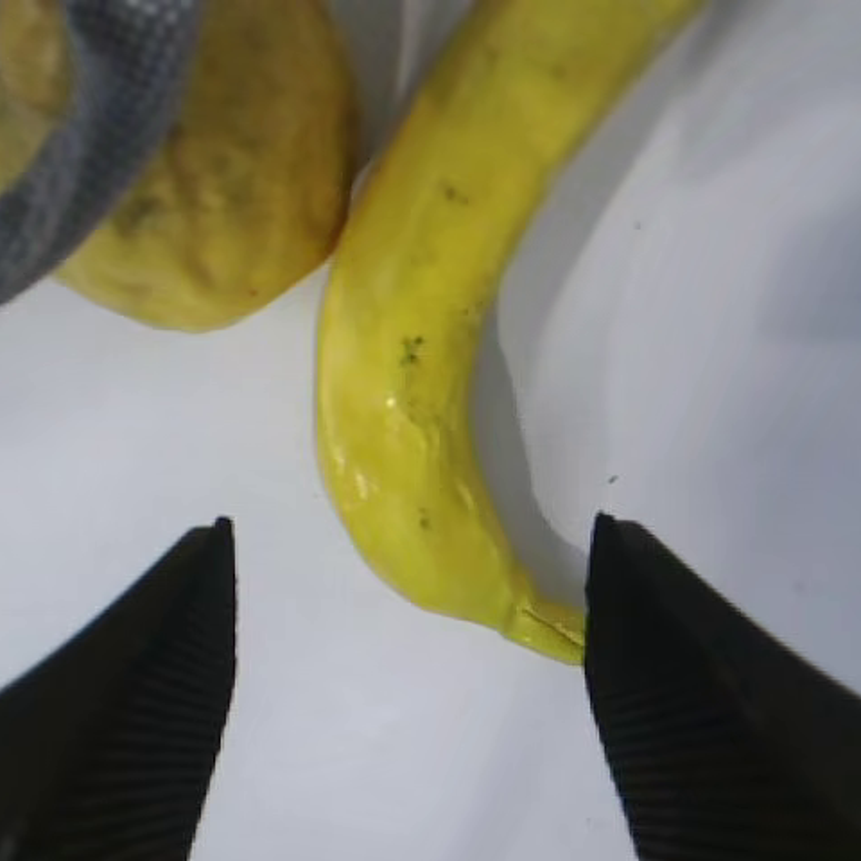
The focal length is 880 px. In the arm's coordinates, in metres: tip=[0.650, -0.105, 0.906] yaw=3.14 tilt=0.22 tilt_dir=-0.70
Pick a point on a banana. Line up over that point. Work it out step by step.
Banana: at (528, 72)
Spot straight below the gripper: (446, 452)
Offset right in the picture ≈ 0.013 m
Offset up in the picture ≈ 0.069 m
Picture right, in the arm's axes = (cos(yaw), sin(yaw)) = (cos(3.14), sin(3.14)) = (-1.000, 0.002)
Picture up, in the arm's axes = (-sin(yaw), cos(yaw)) = (-0.002, -1.000)
Move = offset right × picture right + offset up × picture up = 0.013 × (-1.000, 0.002) + 0.069 × (-0.002, -1.000) = (-0.013, -0.069) m
New position = tip + move = (0.650, -0.105) + (-0.013, -0.069) = (0.637, -0.174) m
Length of the move = √((-0.013)² + (-0.069)²) = 0.070 m
Lined up to begin with (within 0.02 m)? 0.070 ≥ 0.02, so no
